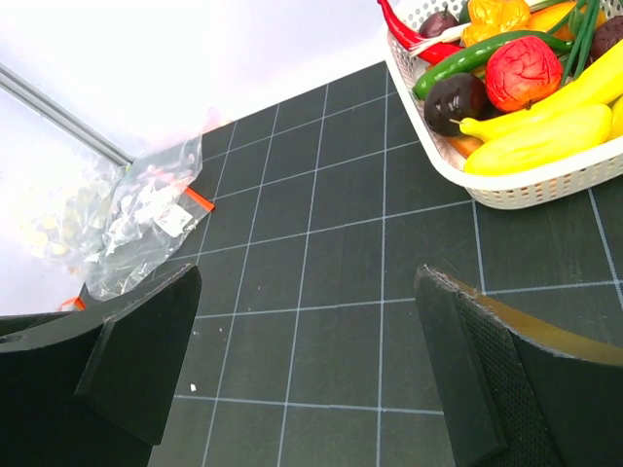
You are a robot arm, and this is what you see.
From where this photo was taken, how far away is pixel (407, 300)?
40.2 cm.
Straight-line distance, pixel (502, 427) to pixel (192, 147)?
75.9 cm.
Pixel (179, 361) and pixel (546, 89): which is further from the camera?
Pixel (546, 89).
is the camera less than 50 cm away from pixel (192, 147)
No.
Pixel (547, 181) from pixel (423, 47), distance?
24.5 cm.
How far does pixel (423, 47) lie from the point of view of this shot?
47.0 cm.
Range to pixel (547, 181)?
32.4 cm.
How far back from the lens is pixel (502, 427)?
8.4 cm.
